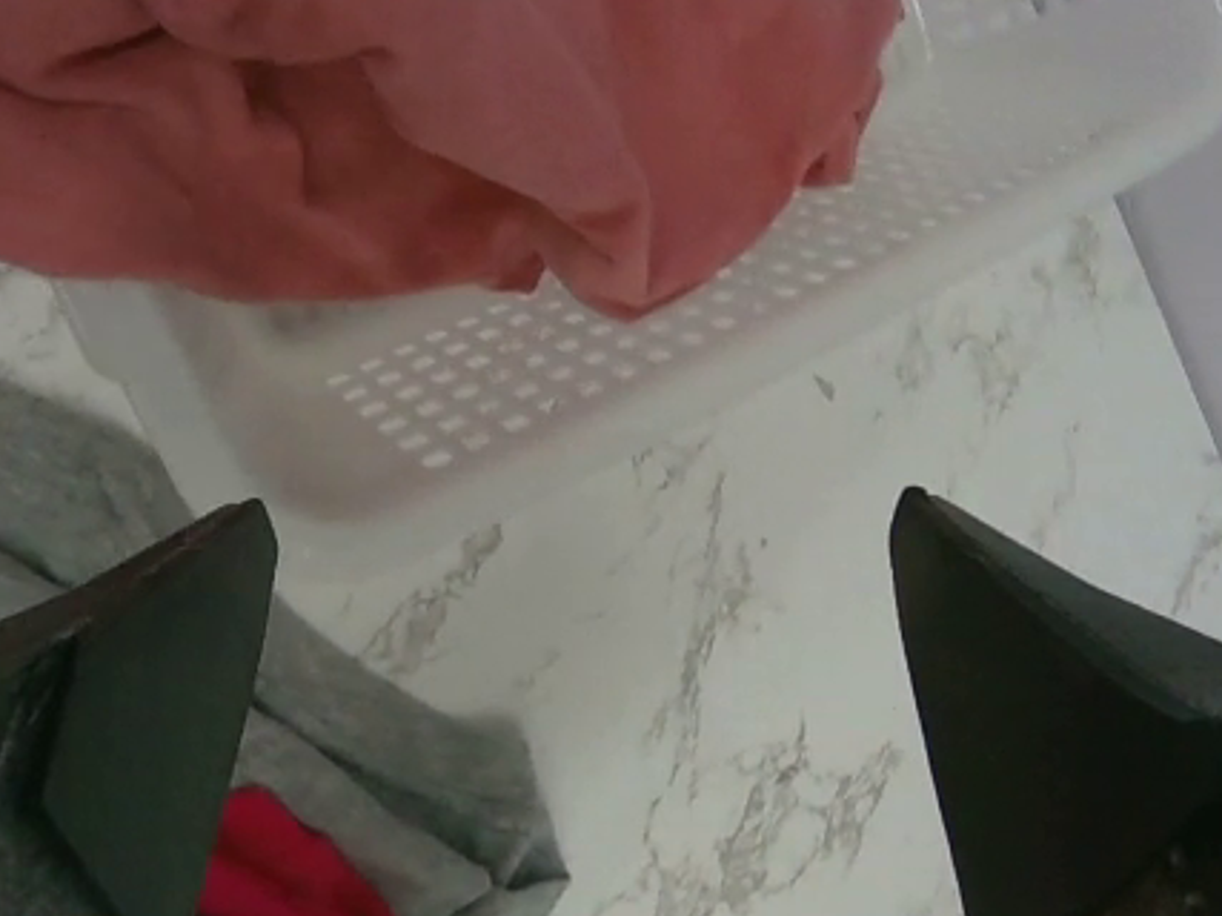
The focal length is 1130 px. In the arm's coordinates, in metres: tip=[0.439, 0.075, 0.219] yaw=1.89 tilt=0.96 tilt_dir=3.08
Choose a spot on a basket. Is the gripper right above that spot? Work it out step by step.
Basket: at (1088, 130)
Where the gripper would land: (344, 473)
Offset right in the picture ≈ 0.231 m
Offset up in the picture ≈ 0.096 m
Picture right, in the arm's axes = (cos(yaw), sin(yaw)) = (cos(1.89), sin(1.89)) = (-0.314, 0.949)
Picture up, in the arm's axes = (-sin(yaw), cos(yaw)) = (-0.949, -0.314)
Move = offset right × picture right + offset up × picture up = 0.231 × (-0.314, 0.949) + 0.096 × (-0.949, -0.314) = (-0.164, 0.189) m
New position = tip + move = (0.439, 0.075) + (-0.164, 0.189) = (0.275, 0.264) m
Length of the move = √((-0.164)² + 0.189²) = 0.250 m
Lined up (within 0.02 m)? 0.250 ≥ 0.02, so no
